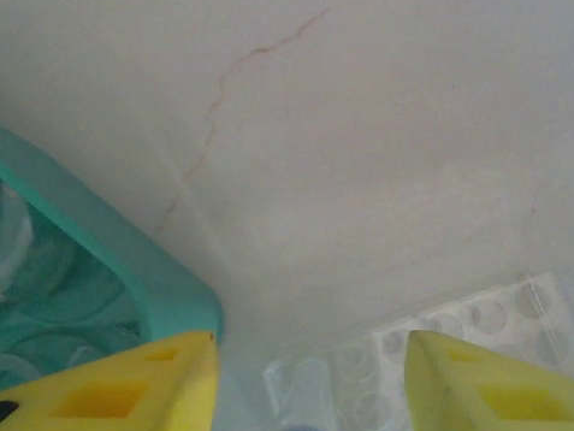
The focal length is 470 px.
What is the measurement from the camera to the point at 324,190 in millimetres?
238

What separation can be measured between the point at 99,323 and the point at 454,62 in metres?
0.224

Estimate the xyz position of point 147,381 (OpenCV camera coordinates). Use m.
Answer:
(-0.021, 0.025, 0.073)

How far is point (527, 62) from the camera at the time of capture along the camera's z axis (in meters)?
0.244

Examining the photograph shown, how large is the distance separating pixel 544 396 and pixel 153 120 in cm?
22.4

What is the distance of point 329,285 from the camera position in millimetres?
229

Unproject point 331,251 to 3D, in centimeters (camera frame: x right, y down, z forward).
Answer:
(2.2, 1.7, 23.2)

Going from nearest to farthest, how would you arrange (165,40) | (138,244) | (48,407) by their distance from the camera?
(48,407) → (138,244) → (165,40)

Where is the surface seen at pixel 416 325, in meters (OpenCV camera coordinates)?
(0.061, 0.051, 0.222)

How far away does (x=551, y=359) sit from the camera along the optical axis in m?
0.217

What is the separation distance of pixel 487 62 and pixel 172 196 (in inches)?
7.14

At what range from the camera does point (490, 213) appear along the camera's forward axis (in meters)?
0.231

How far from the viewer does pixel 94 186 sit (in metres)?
0.245

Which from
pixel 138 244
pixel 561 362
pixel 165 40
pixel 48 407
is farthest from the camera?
pixel 165 40

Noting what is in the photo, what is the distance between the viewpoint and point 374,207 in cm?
23.5

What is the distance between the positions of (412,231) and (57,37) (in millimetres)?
220

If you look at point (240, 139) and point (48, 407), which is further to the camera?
point (240, 139)

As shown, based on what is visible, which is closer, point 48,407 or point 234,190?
point 48,407

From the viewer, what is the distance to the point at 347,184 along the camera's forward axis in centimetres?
23.8

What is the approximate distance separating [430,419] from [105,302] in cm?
18.7

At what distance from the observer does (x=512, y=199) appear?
0.232 m

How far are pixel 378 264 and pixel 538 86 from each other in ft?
0.423

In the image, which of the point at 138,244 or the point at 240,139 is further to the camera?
the point at 240,139
